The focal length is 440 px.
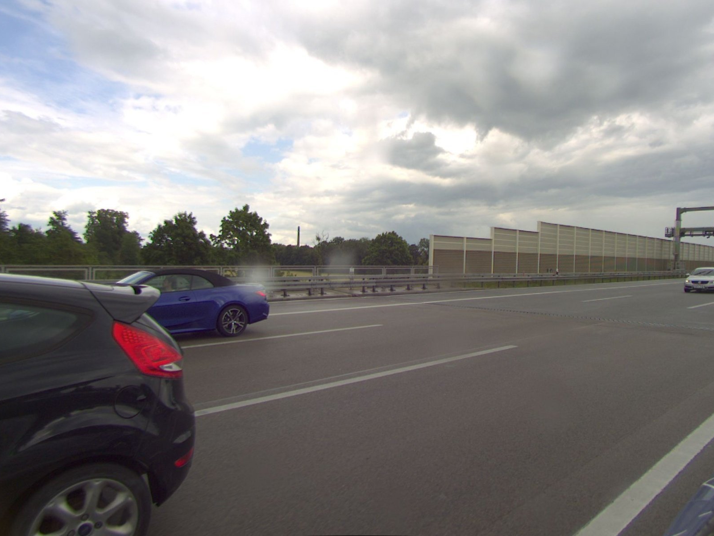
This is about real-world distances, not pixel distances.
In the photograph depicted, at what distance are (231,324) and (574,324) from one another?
8.05 meters

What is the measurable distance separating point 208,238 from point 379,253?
105 feet

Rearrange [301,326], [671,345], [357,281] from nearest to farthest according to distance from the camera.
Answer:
[671,345], [301,326], [357,281]

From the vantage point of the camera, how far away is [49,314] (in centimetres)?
231

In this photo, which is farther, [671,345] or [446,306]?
[446,306]

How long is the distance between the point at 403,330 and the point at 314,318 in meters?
3.01

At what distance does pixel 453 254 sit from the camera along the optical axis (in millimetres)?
34087

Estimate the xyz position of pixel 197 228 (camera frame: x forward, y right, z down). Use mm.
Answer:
(45225, -16288, -3916)

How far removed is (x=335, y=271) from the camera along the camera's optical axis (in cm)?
2290

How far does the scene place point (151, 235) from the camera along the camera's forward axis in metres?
45.4

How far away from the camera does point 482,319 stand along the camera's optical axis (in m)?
11.9

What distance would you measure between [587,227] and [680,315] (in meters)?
40.8

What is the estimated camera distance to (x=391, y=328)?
403 inches

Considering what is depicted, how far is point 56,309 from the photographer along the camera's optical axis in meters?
2.32

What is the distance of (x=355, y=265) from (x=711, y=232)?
67.0 meters

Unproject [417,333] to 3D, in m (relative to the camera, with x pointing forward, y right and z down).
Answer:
(9.46, 1.29, 1.34)

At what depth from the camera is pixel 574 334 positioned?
30.7ft

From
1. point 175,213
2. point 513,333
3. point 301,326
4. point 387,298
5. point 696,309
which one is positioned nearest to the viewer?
point 513,333

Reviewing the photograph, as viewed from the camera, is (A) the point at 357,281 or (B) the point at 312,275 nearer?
(B) the point at 312,275

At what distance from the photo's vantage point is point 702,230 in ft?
216

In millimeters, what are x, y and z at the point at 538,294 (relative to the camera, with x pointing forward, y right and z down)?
(21359, 8770, 1219)

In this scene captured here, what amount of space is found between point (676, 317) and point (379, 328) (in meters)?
8.80

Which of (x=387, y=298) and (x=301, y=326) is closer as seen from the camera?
(x=301, y=326)
